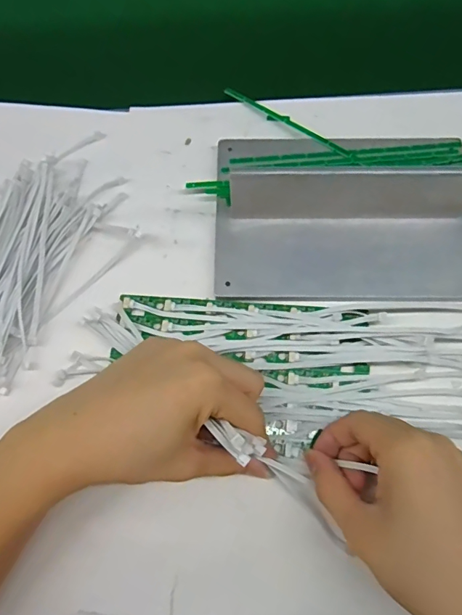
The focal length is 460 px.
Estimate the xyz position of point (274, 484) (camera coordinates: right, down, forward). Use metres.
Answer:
(0.029, 0.118, 0.299)

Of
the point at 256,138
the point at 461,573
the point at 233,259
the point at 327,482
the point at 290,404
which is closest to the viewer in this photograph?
the point at 461,573

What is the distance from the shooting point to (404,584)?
0.722 feet

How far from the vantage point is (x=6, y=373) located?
331mm

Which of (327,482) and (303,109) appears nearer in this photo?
(327,482)

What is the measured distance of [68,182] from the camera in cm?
38.0

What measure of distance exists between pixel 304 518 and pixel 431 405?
118mm

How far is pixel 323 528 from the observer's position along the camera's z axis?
287 millimetres

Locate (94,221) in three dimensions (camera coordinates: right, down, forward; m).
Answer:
(-0.108, -0.068, 0.362)

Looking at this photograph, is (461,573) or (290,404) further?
(290,404)

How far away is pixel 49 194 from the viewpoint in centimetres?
36.9

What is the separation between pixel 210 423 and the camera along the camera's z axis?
26.4 cm

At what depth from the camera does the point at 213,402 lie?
24.6cm

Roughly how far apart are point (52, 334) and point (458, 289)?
303mm

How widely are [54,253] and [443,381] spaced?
30.6cm

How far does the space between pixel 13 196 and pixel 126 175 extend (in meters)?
0.09

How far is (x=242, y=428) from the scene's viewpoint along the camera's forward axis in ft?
0.87

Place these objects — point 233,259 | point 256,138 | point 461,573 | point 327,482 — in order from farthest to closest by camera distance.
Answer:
point 256,138 > point 233,259 > point 327,482 > point 461,573

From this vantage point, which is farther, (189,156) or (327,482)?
(189,156)

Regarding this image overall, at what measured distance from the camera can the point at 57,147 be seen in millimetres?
386

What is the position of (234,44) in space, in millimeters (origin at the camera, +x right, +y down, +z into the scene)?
(7, -461, 808)

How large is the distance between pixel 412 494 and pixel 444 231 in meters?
0.21

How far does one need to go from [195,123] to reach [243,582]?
1.174ft
